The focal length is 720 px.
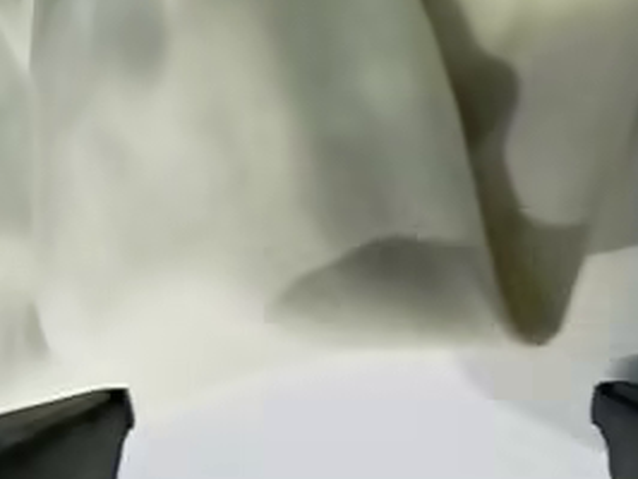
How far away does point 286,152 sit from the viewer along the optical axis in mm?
106

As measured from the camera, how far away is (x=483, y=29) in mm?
107

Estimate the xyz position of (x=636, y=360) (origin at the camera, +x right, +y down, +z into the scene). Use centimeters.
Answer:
(4.0, 1.5, 8.8)

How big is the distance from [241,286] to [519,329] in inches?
1.67

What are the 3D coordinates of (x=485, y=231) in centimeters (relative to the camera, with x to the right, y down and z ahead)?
(2.3, -0.1, 10.1)

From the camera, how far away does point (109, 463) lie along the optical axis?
9.6 cm

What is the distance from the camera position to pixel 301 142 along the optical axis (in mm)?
105

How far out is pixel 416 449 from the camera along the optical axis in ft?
0.389

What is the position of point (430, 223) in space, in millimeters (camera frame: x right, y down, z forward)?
(15, -2, 100)

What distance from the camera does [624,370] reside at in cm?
8.9

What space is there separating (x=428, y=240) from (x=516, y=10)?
0.033 metres

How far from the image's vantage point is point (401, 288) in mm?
99

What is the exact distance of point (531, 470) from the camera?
3.83 inches

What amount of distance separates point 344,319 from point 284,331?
1.2 centimetres

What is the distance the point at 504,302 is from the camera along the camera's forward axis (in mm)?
100

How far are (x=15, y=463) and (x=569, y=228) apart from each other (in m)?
0.072
